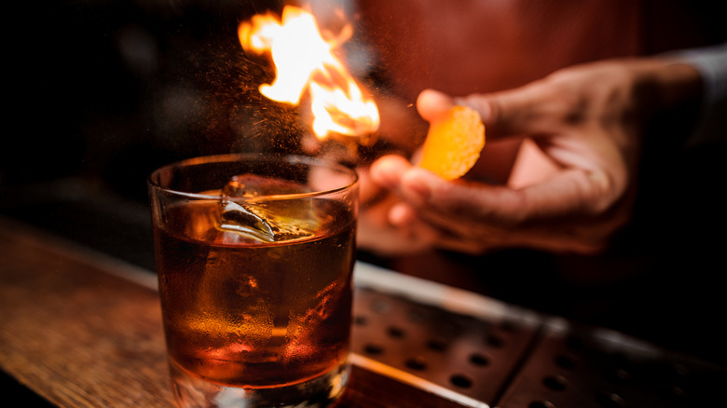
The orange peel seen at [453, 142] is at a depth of 278 millimetres.
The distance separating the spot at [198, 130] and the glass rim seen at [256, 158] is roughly 26 millimetres.
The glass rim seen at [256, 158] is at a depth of 243 millimetres.
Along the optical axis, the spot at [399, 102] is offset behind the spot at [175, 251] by 32 millimetres.
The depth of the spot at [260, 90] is 232 millimetres.
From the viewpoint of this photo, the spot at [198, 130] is 243 millimetres away.
